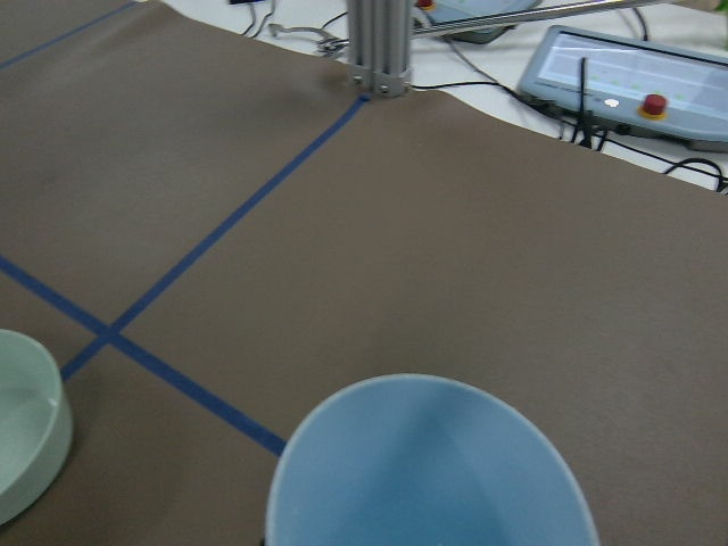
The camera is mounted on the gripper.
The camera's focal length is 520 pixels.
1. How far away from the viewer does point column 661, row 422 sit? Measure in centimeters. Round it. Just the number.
33
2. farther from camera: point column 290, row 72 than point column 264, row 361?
Yes.
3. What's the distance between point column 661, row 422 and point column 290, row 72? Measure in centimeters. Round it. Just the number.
51
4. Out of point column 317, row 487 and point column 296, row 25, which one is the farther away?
point column 296, row 25
